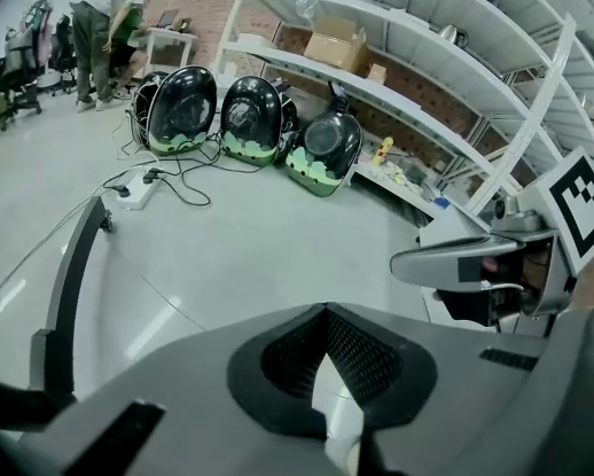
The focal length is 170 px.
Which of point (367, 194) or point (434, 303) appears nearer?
point (434, 303)

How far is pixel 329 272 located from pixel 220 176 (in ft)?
1.979

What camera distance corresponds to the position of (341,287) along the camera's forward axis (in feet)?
1.683

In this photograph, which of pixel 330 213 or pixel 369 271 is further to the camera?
pixel 330 213

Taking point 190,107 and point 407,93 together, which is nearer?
point 190,107

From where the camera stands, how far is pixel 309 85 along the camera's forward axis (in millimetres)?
1274

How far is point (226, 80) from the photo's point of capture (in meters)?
1.442

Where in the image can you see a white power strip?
(137, 189)

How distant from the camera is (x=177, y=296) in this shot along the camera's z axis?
35.7 cm

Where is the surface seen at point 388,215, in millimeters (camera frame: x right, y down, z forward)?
(575, -140, 1001)

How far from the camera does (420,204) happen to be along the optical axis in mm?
918

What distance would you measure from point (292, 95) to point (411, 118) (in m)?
0.896

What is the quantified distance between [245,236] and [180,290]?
0.239 metres

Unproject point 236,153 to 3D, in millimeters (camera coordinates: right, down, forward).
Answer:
(-311, -417, 803)

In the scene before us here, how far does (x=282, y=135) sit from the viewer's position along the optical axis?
0.851 meters

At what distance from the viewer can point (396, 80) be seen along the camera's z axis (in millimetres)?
962

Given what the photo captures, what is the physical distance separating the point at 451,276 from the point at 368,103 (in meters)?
1.652

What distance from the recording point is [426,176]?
118.0cm
